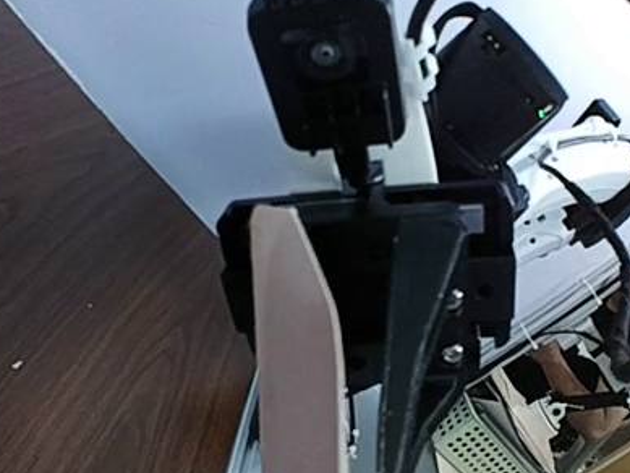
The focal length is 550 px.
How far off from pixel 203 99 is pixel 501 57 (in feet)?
1.703

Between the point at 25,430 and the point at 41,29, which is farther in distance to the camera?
the point at 41,29

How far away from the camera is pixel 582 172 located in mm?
359

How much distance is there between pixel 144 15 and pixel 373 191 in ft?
1.856

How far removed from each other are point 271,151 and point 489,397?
48.0 centimetres

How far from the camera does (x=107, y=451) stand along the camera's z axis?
0.337 meters

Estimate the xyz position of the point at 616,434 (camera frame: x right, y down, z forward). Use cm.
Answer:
(159.2, 105.2, 246.0)

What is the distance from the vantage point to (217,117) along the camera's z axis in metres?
0.677

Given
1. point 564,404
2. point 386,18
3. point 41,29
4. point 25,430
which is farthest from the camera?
point 564,404

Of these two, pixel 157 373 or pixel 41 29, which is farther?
pixel 41 29

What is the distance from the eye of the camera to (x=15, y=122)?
466mm

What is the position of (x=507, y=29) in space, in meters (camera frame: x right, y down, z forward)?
(0.081, -0.087, 0.209)

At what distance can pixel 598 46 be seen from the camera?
23.68 inches

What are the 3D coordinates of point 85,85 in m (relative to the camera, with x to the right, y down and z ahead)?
(-0.293, -0.192, 0.636)

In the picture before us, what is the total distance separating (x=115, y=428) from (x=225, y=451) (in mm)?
112

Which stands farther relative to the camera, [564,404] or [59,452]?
[564,404]

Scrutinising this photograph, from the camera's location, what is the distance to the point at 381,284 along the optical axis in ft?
0.578

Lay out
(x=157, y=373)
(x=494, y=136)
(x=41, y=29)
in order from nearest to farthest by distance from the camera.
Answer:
(x=494, y=136), (x=157, y=373), (x=41, y=29)

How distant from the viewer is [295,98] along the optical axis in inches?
5.77

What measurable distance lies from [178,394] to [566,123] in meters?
0.553

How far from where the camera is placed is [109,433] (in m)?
0.349

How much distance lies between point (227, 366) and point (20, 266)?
22.4 centimetres

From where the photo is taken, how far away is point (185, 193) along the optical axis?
703mm
